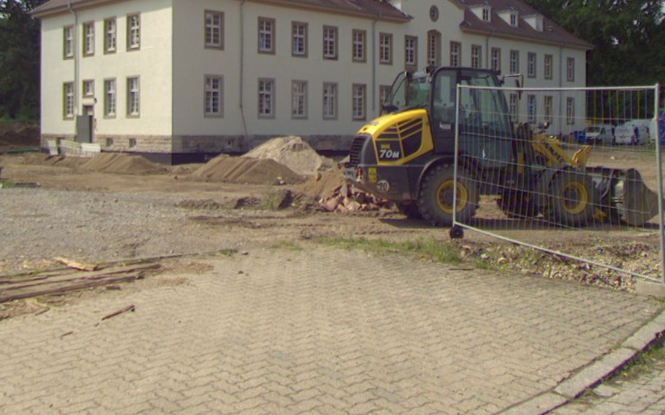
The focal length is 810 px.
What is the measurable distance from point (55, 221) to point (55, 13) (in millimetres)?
46140

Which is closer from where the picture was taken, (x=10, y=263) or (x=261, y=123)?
(x=10, y=263)

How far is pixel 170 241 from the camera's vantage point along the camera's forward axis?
9888 mm

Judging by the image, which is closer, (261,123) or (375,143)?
(375,143)

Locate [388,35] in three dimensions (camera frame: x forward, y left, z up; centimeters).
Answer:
(5906, -409, 1212)

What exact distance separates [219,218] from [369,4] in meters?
46.7

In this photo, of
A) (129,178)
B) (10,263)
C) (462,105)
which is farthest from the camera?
(129,178)

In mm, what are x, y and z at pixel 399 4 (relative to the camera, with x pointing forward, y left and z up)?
(59782, -4915, 14499)

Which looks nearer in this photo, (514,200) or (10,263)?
(10,263)

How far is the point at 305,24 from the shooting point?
2068 inches

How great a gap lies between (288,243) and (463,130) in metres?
4.29

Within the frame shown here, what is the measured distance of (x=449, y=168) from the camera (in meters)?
13.0

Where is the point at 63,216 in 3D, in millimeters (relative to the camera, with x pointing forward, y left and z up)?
(12329, 4187, -149)

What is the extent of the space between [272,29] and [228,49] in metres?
3.99

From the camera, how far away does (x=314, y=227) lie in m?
12.6

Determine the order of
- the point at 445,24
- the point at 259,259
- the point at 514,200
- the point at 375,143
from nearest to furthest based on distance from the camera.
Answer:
1. the point at 259,259
2. the point at 375,143
3. the point at 514,200
4. the point at 445,24

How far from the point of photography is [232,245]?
32.8 feet

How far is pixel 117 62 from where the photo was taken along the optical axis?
1916 inches

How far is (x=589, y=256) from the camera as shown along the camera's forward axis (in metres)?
9.30

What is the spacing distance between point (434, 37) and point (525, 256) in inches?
2192

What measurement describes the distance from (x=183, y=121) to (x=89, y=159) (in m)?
7.08

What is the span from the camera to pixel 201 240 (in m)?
10.3

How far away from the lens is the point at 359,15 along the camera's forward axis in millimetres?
56117
